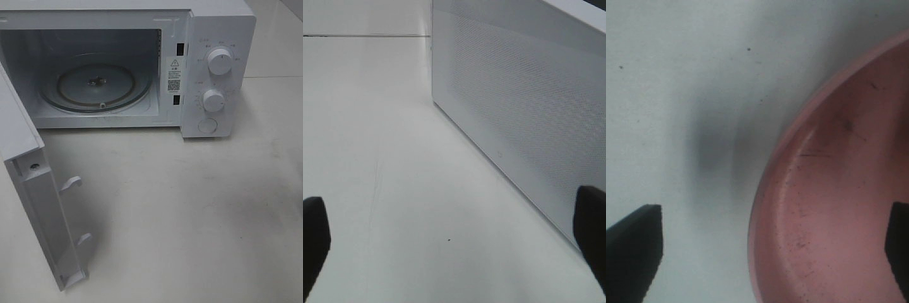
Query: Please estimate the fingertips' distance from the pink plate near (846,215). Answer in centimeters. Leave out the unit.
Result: 5.8
